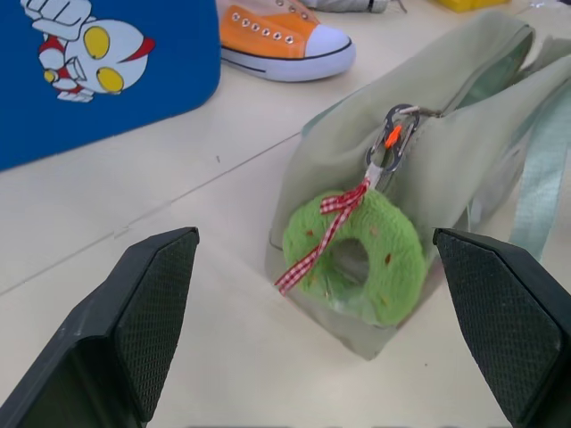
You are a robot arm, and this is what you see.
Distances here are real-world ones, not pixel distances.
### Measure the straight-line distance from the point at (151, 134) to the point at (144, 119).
17 millimetres

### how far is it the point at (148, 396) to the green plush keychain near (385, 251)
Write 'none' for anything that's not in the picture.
98 millimetres

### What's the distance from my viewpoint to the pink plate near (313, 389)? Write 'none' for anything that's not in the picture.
none

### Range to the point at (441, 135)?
146 millimetres

